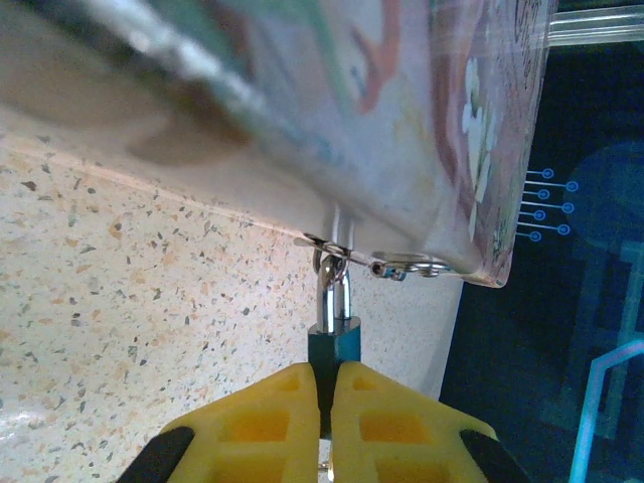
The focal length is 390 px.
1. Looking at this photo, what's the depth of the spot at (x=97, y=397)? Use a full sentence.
Along the camera's viewing axis, the spot at (x=97, y=397) is 4.2 inches out.
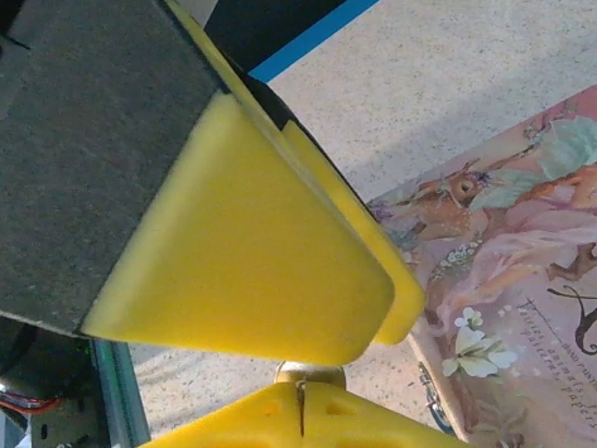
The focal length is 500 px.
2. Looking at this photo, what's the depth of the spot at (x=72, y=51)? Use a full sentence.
Along the camera's viewing axis, the spot at (x=72, y=51) is 2.5 inches out.
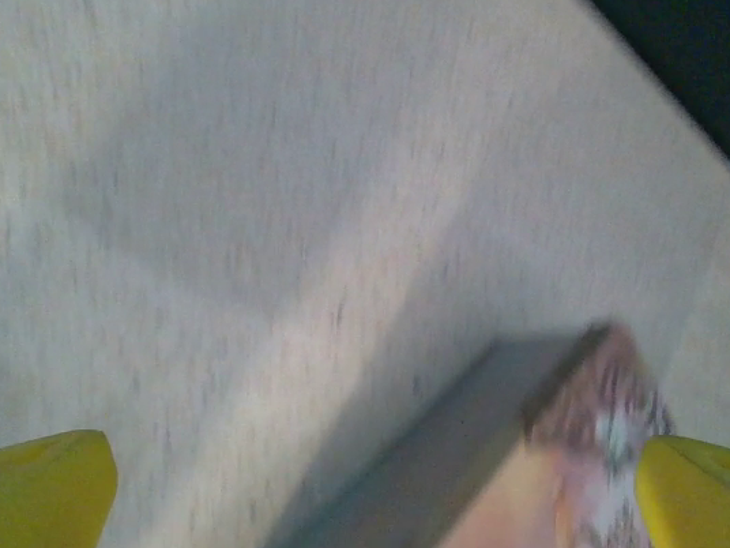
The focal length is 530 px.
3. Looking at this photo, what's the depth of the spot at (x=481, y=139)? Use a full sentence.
Along the camera's viewing axis, the spot at (x=481, y=139) is 15.1 inches out.
